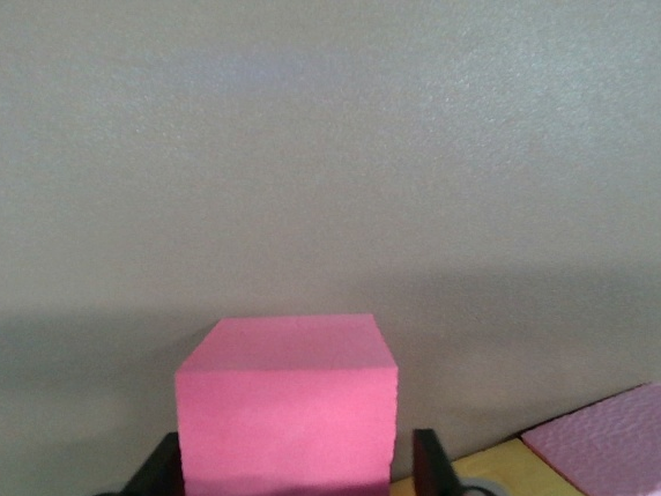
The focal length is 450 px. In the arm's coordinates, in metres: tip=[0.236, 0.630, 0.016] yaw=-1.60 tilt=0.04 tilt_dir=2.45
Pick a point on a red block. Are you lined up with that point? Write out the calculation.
Red block: pixel (286, 405)
Going straight down, the gripper lands at: (302, 442)
Error right in the image ≈ 0.000 m
Error up in the image ≈ 0.032 m
Image right, in the arm's axes = (cos(yaw), sin(yaw)) = (cos(-1.60), sin(-1.60)) = (-0.029, -1.000)
Image up, in the arm's axes = (-sin(yaw), cos(yaw)) = (1.000, -0.029)
Move = error right · image right + error up · image up = 0.000 · (-0.029, -1.000) + 0.032 · (1.000, -0.029) = (0.032, -0.001) m
Target = tip + move = (0.236, 0.630) + (0.032, -0.001) = (0.268, 0.629) m
Length of the move = √(0.032² + (-0.001)²) = 0.032 m
Lined up (within 0.02 m)? 0.032 ≥ 0.02, so no
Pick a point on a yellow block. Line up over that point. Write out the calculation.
Yellow block: pixel (503, 476)
Going straight down, the gripper lands at: (302, 442)
Error right in the image ≈ 0.072 m
Error up in the image ≈ -0.012 m
Image right, in the arm's axes = (cos(yaw), sin(yaw)) = (cos(-1.60), sin(-1.60)) = (-0.029, -1.000)
Image up, in the arm's axes = (-sin(yaw), cos(yaw)) = (1.000, -0.029)
Move = error right · image right + error up · image up = 0.072 · (-0.029, -1.000) + (-0.012) · (1.000, -0.029) = (-0.014, -0.072) m
Target = tip + move = (0.236, 0.630) + (-0.014, -0.072) = (0.222, 0.558) m
Length of the move = √((-0.014)² + (-0.072)²) = 0.073 m
Lined up before the move (within 0.02 m)? 0.073 ≥ 0.02, so no
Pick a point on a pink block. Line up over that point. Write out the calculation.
Pink block: pixel (636, 444)
Going straight down, the gripper lands at: (302, 442)
Error right in the image ≈ 0.112 m
Error up in the image ≈ 0.006 m
Image right, in the arm's axes = (cos(yaw), sin(yaw)) = (cos(-1.60), sin(-1.60)) = (-0.029, -1.000)
Image up, in the arm's axes = (-sin(yaw), cos(yaw)) = (1.000, -0.029)
Move = error right · image right + error up · image up = 0.112 · (-0.029, -1.000) + 0.006 · (1.000, -0.029) = (0.003, -0.112) m
Target = tip + move = (0.236, 0.630) + (0.003, -0.112) = (0.239, 0.518) m
Length of the move = √(0.003² + (-0.112)²) = 0.112 m
Lined up before the move (within 0.02 m)? 0.112 ≥ 0.02, so no
